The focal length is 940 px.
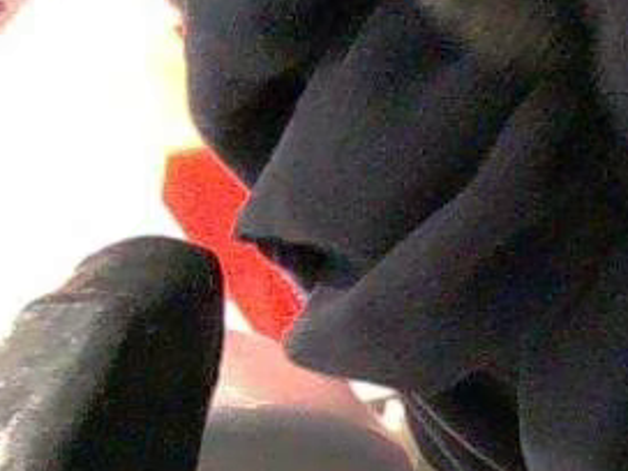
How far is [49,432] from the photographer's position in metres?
0.064

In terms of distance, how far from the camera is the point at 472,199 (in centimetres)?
10.2

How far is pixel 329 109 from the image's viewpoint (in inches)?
4.26

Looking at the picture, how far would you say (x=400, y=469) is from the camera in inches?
16.60

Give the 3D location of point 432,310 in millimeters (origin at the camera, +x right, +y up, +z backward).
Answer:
(15, -9, -115)

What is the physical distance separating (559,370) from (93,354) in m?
0.073

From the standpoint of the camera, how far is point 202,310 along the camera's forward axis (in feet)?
0.281

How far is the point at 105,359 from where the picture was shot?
0.224ft

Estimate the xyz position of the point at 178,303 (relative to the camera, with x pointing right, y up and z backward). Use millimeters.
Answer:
(-11, -6, -79)

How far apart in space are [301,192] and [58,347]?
0.050 m

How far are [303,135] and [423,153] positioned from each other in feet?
0.055

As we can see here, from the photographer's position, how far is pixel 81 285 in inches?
3.04

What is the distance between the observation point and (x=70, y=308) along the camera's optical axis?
0.074m

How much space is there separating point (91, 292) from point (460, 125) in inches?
1.67

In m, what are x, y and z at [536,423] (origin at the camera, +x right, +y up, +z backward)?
(0.032, -0.027, -0.131)

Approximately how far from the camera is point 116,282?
7.6cm
